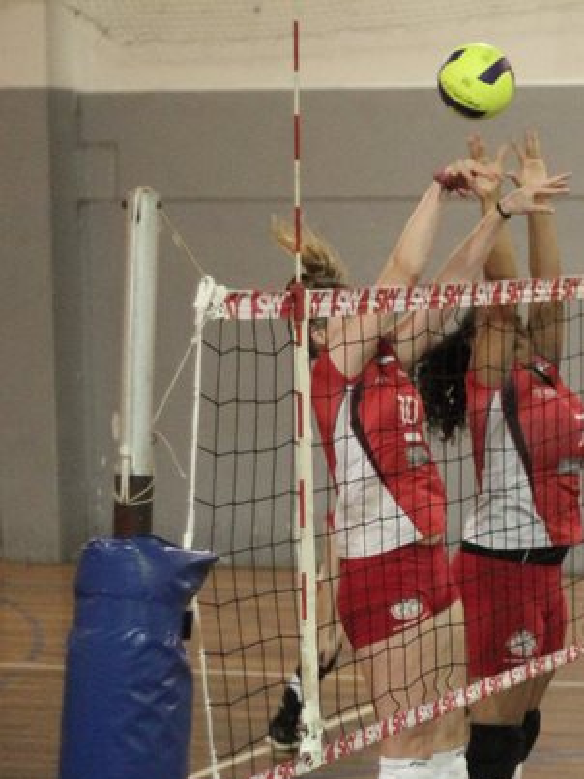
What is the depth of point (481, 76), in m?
11.675
